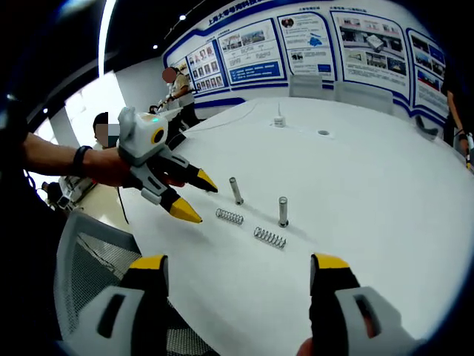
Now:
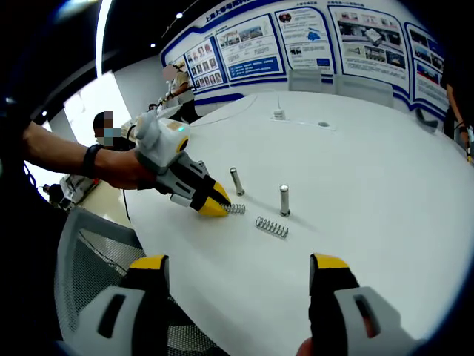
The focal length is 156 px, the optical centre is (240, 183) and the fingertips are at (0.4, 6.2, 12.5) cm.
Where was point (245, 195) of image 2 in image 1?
[244, 204]
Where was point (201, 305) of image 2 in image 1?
[198, 308]
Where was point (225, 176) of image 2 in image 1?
[224, 184]
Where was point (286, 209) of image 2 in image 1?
[285, 220]
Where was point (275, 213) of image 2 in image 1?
[274, 224]
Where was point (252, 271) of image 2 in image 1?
[250, 280]
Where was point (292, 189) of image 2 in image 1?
[291, 199]
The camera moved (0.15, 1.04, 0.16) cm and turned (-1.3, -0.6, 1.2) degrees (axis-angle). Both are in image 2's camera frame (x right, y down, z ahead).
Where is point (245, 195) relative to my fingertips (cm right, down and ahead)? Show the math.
Same point in image 1: (244, 204)
Lens distortion: small
Without the rotation = (244, 204) rotated by (1.3, 0.6, -1.2) degrees = (246, 200)
Shift in y = 200 - 195 = 5 px, too small to triangulate
Estimated depth ≈ 29.5 cm
Right of the camera = (x - centre x) × depth / focal length = (245 - 240) × 29.5 / 156 = 0.9 cm
Down from the camera = (y - centre y) × depth / focal length = (195 - 183) × 29.5 / 156 = 2.3 cm
From the fingertips = (right, down, depth) - fingertips = (0.9, 2.3, 29.5) - (0.4, 6.2, 12.5) = (0.5, -3.9, 17.0) cm
Between the fingers? no
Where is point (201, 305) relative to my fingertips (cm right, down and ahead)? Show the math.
Same point in image 1: (198, 308)
Lens distortion: too large to triangulate
Estimated depth ≈ 15.6 cm
Right of the camera ≈ -5.2 cm
Down from the camera ≈ 16.2 cm
From the fingertips = (right, down, depth) - fingertips = (-5.2, 16.2, 15.6) - (0.4, 6.2, 12.5) = (-5.6, 10.0, 3.1) cm
Between the fingers? no
